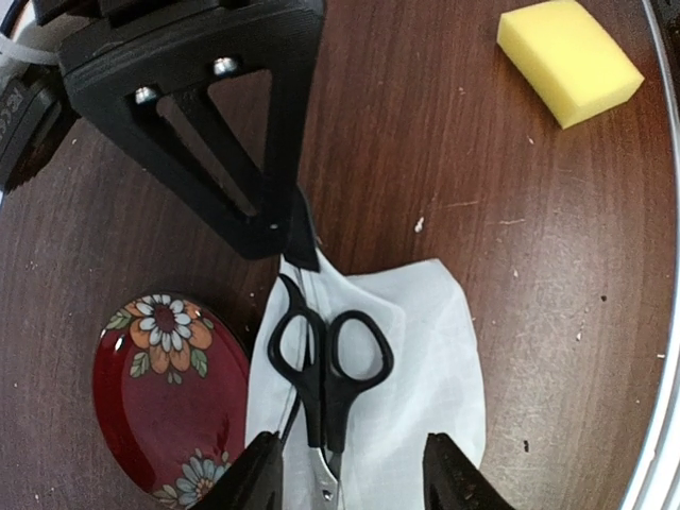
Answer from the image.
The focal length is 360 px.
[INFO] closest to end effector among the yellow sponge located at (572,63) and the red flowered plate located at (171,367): The red flowered plate
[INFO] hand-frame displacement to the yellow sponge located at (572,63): 0.138 m right, 0.132 m up, 0.147 m forward
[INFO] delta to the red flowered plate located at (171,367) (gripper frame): 0.125 m left, 0.067 m down, 0.106 m forward
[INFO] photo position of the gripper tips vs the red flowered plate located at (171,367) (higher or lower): Lower
